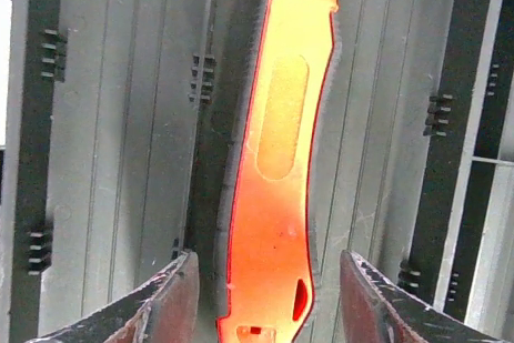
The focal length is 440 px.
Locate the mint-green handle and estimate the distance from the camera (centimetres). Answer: Not visible.
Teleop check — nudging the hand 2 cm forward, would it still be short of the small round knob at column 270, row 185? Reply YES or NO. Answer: No small round knob visible.
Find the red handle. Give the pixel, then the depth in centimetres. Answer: column 279, row 139, 15.1 cm
